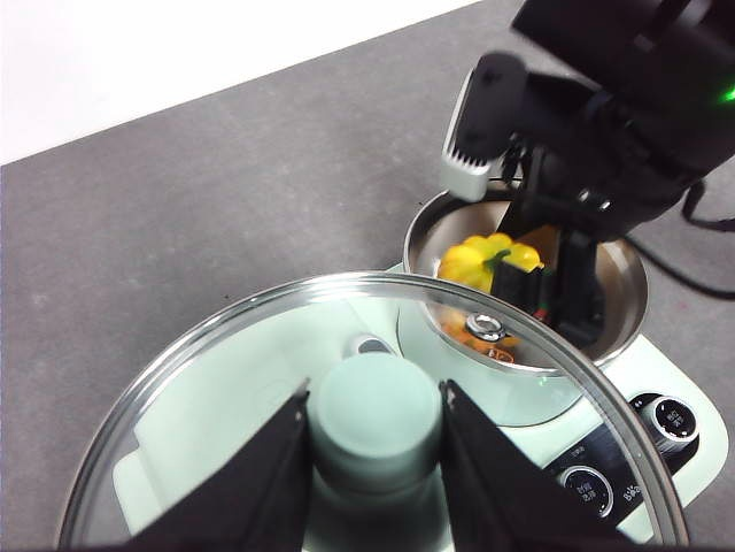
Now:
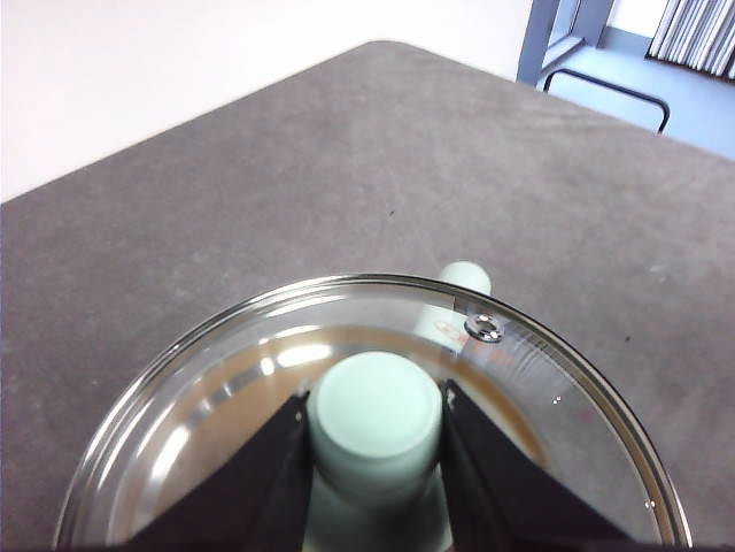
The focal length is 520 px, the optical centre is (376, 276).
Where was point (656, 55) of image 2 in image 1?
out of view
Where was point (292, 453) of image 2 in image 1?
on the gripper
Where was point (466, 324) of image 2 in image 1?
moved
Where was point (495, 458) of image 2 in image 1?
on the gripper
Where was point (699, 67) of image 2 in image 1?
out of view
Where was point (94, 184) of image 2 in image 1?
[339, 67]
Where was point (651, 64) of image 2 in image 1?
out of view
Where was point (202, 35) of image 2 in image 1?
out of view
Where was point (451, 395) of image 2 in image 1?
on the gripper
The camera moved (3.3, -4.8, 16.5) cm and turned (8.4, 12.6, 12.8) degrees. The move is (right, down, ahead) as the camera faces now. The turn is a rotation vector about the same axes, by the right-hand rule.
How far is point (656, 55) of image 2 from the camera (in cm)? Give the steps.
Same point in image 1: out of view, so can't triangulate
Estimated depth ≈ 314.0 cm
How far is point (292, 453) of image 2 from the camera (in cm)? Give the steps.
Same point in image 1: it moves with the camera, so can't triangulate
Estimated depth ≈ 9.1 cm
